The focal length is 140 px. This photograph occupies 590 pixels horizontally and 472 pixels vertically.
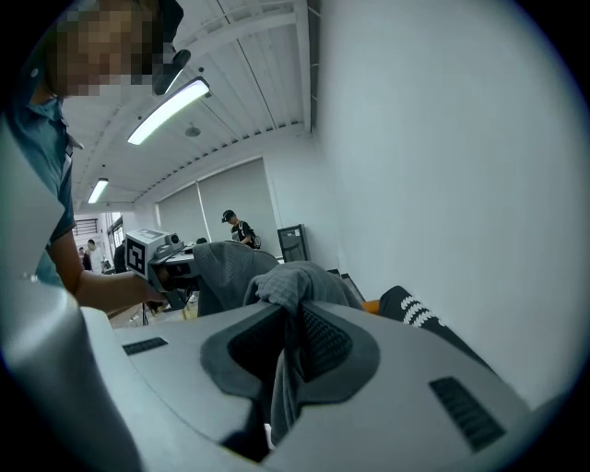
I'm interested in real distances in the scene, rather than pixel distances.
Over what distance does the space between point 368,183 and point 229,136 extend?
248.7 centimetres

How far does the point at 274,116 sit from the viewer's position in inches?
73.99

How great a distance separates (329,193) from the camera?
7.529 ft

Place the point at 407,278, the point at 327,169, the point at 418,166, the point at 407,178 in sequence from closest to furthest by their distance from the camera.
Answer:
the point at 418,166
the point at 407,178
the point at 407,278
the point at 327,169

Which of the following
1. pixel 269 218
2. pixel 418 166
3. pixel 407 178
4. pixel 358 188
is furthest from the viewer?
pixel 269 218

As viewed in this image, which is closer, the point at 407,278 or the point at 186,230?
the point at 407,278

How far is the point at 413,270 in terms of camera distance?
0.566m

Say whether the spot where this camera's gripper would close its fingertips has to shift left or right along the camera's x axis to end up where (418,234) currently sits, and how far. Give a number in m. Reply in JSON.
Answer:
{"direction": "right", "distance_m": 0.558}

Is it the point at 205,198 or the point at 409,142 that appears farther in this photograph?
the point at 205,198

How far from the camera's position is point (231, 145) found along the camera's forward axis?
2.365 metres

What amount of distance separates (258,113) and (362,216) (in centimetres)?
211.8

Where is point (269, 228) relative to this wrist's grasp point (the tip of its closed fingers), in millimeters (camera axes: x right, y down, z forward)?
(-499, -129, 2519)

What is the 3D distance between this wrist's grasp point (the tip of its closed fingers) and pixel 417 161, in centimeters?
67.4

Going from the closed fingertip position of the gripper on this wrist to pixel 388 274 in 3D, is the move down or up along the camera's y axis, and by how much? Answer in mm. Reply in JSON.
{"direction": "down", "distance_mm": 238}

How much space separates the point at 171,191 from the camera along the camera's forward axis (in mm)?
2673

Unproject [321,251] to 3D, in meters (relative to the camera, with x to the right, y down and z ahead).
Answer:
(0.441, 0.336, 2.414)

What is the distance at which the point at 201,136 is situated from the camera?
1.805 m

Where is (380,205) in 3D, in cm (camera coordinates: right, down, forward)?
(55.2, -17.8, 82.8)

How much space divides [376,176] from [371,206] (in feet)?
0.802

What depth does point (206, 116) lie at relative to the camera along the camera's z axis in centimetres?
142.3

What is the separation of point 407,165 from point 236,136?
8.946 ft

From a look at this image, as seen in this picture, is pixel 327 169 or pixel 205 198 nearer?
pixel 327 169

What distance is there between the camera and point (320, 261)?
243.8 centimetres

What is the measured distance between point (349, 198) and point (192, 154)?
2.975m

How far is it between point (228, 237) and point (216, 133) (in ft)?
6.521

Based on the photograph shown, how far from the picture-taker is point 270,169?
94.14 inches

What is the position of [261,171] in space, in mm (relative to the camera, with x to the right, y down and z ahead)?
(-677, -1172, 2549)
